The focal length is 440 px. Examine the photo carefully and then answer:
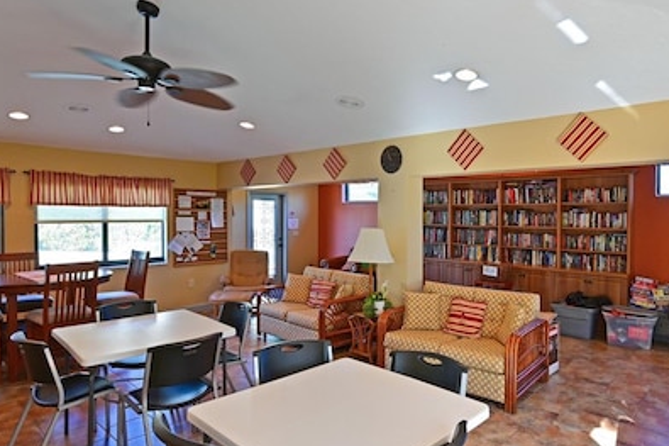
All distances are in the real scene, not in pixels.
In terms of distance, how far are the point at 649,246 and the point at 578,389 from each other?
2.75 meters

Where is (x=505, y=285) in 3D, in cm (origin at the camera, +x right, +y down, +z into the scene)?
(255, 92, 625)

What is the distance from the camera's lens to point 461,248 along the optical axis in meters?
7.14

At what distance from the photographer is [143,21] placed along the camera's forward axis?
280cm

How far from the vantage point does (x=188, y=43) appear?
120 inches

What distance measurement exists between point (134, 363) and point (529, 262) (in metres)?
5.25

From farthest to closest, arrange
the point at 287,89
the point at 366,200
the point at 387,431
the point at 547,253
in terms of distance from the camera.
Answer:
the point at 366,200, the point at 547,253, the point at 287,89, the point at 387,431

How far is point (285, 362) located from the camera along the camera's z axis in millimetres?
2555

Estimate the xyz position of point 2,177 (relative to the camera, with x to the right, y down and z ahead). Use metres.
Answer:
(-3.80, -0.54, 5.60)

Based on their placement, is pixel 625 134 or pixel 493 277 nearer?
pixel 625 134

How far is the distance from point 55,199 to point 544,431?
6.03 m

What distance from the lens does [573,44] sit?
2451 millimetres

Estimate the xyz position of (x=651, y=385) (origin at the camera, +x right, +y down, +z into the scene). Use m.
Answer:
(2.87, 1.47, 3.69)

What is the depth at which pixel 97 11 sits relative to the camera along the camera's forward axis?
268 cm

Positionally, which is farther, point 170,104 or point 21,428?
point 170,104

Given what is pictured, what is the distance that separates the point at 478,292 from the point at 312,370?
2239 mm

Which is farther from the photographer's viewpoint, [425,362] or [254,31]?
[254,31]

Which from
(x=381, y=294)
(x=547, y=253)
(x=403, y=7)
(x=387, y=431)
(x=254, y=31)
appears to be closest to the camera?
(x=387, y=431)

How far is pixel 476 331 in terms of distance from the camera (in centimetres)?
385

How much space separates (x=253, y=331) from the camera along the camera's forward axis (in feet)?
19.1

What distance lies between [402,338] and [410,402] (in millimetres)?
2041

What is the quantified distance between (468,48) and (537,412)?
2736 millimetres

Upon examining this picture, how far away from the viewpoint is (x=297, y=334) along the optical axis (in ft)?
16.2
